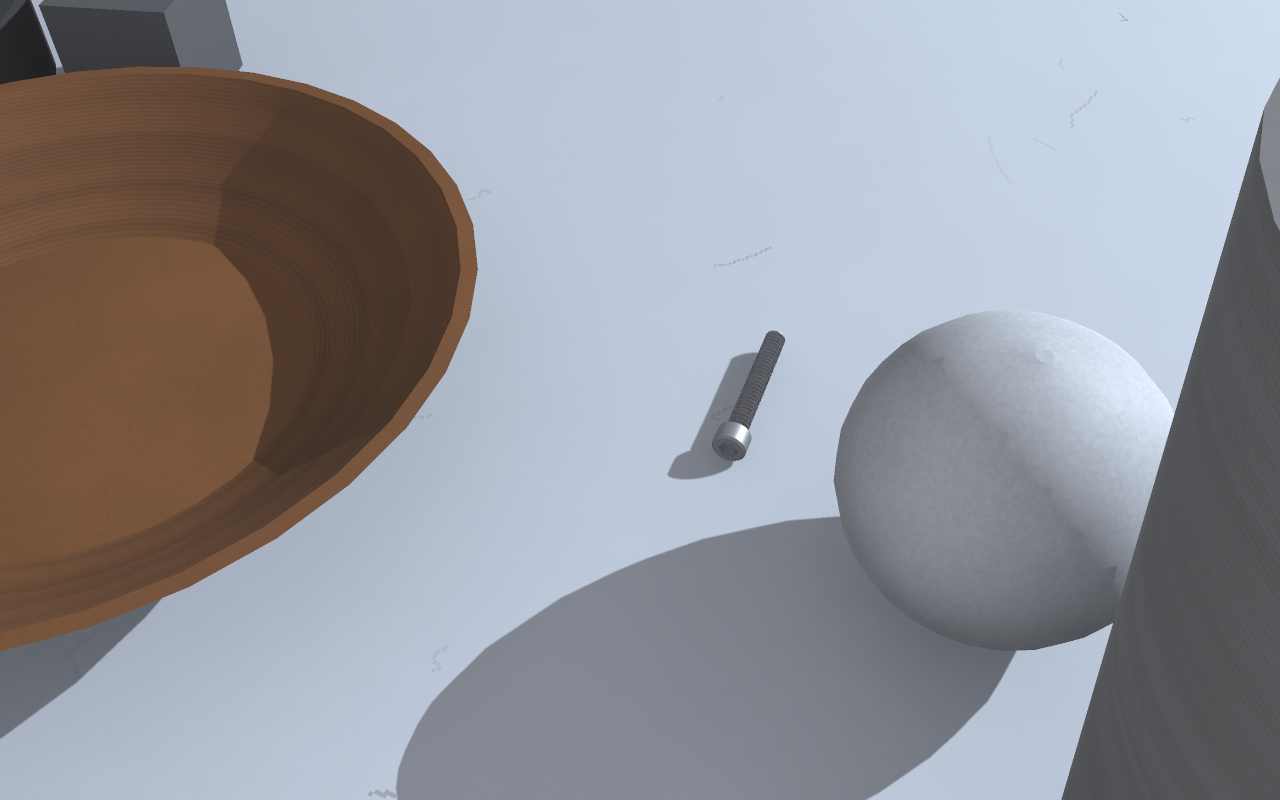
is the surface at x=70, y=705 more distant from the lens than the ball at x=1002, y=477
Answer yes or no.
Yes
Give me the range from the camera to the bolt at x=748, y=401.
Approx. 21.1 cm
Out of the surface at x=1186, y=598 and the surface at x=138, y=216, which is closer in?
The surface at x=1186, y=598
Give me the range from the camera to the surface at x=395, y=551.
Approx. 19.4 cm
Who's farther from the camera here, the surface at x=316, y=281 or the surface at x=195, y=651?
The surface at x=316, y=281
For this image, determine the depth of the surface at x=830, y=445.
Approx. 21.0 cm
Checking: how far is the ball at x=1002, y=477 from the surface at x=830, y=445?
Approx. 6.2 cm
